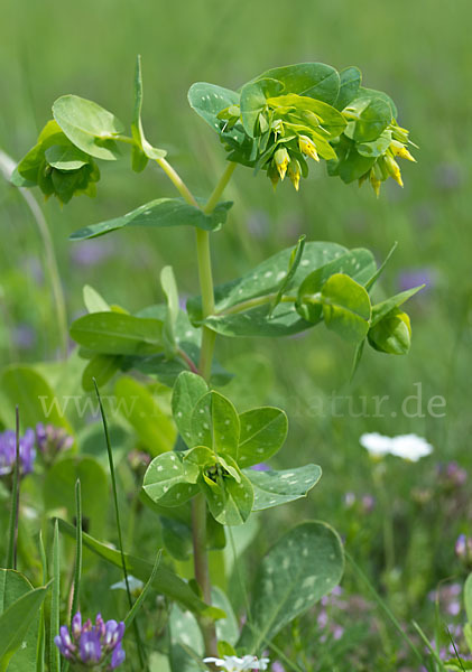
The bigger of the two, the upright green stem at (204, 371) or the spotted leaf at (292, 580), is the upright green stem.
Width-wise, the leafy bract at (266, 285) comes in at 32 mm.
The true width of the spotted leaf at (292, 580) is 31 mm.
The real width of the green plant at (241, 306) is roughly 157 mm.
The overall length of the green plant at (241, 306) works out to 231 mm.
By my estimate, the spotted leaf at (292, 580) is 537 mm from the camera.
In the real world, the longest dimension of the leafy bract at (266, 285) is about 79 mm.
